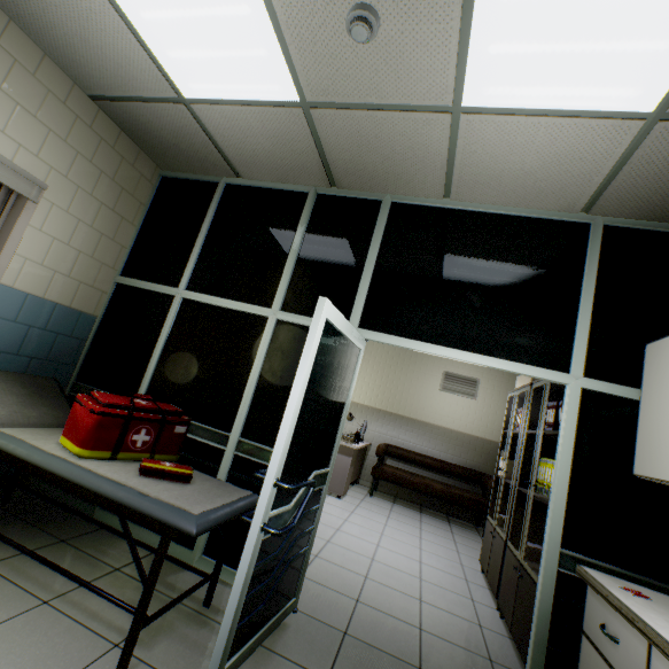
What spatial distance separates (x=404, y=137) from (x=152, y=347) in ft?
9.11

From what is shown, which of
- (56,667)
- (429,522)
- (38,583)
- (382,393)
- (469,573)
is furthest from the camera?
(382,393)

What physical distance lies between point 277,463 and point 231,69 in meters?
2.45

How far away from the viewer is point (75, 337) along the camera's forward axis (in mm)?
3400

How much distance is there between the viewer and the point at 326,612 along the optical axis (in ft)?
8.92

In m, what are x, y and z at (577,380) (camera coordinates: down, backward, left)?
(0.30, -2.53, -1.65)

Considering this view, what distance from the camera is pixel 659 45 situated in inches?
62.6

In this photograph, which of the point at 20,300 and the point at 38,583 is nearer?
the point at 38,583

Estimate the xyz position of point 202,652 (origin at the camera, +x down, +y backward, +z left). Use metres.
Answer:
(1.68, -1.99, 0.70)

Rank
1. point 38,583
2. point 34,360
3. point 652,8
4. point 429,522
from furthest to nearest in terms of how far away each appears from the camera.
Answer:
1. point 429,522
2. point 34,360
3. point 38,583
4. point 652,8

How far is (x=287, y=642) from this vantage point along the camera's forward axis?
2.28 m

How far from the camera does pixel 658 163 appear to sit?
7.15ft

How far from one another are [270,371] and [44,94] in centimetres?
273

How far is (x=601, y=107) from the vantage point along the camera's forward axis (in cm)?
193

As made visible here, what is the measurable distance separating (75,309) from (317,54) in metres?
2.96

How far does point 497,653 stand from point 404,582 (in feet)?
3.09

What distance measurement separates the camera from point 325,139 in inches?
107

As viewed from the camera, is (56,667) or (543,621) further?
(543,621)

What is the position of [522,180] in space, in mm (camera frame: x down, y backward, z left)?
(-1103, -2608, -1342)

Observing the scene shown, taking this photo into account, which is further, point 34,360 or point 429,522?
point 429,522

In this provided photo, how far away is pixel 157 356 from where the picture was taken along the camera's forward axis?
10.9 ft

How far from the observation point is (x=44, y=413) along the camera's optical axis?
2654 millimetres

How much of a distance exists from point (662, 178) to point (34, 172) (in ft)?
14.4
